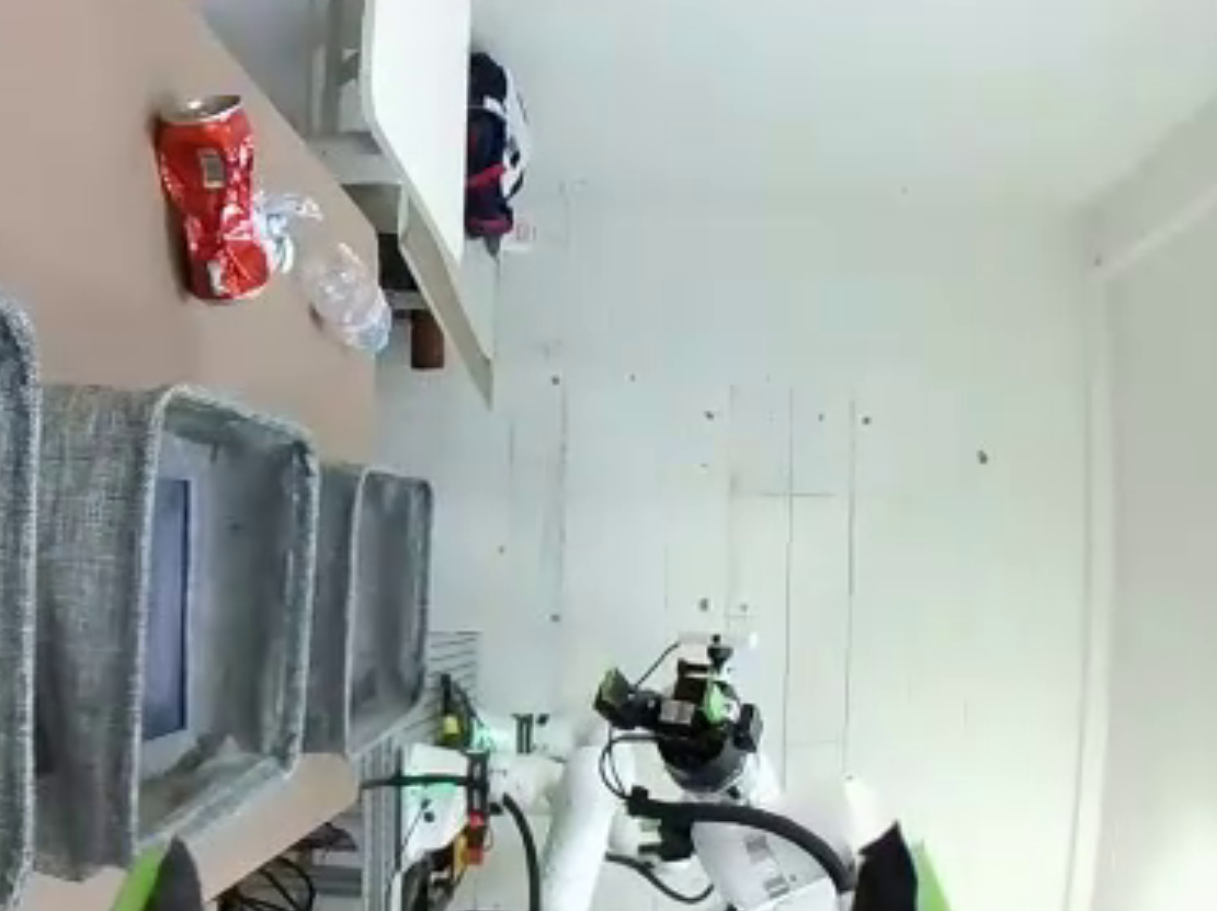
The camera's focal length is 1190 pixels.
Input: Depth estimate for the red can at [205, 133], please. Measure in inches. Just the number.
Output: 26.2
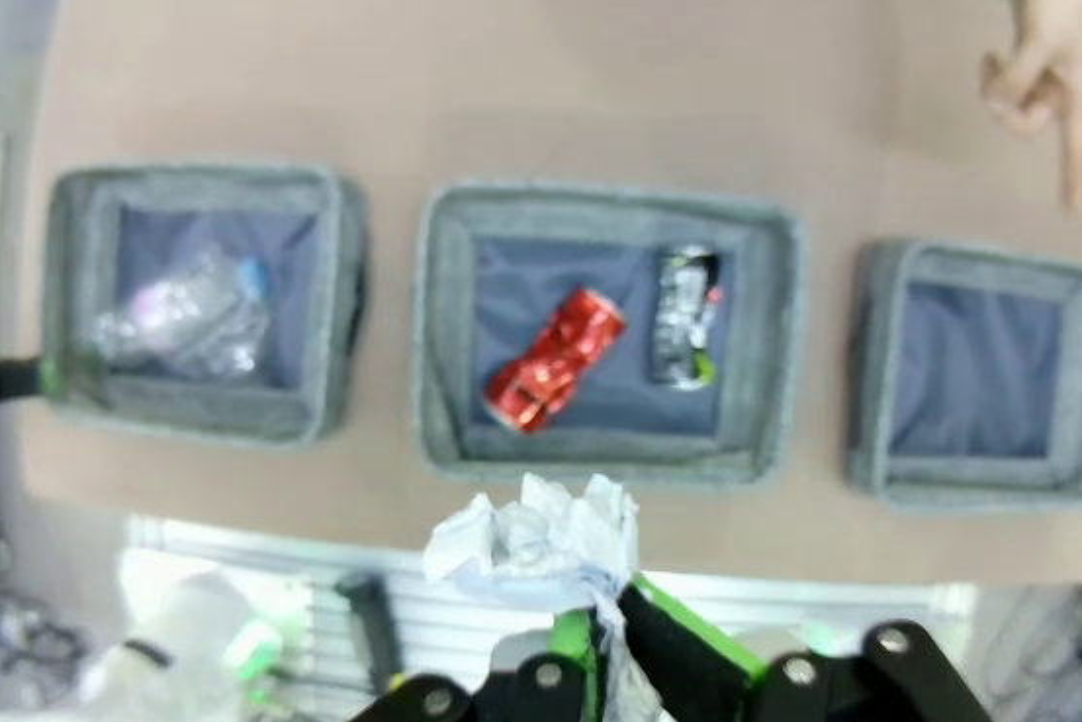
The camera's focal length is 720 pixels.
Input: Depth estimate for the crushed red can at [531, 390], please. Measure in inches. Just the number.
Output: 21.9
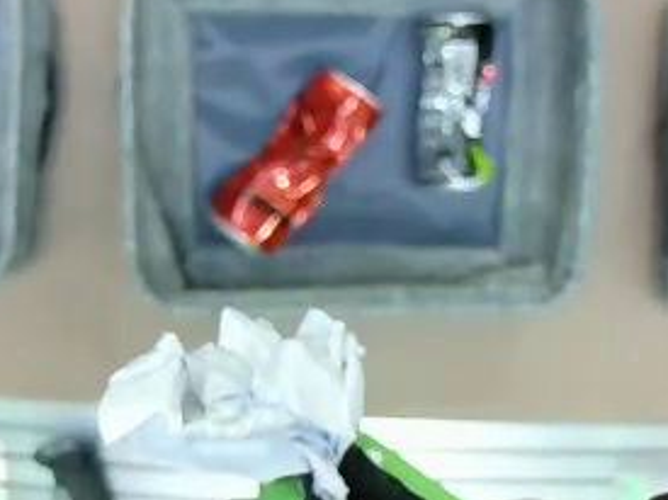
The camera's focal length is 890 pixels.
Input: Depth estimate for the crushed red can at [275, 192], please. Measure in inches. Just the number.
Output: 22.1
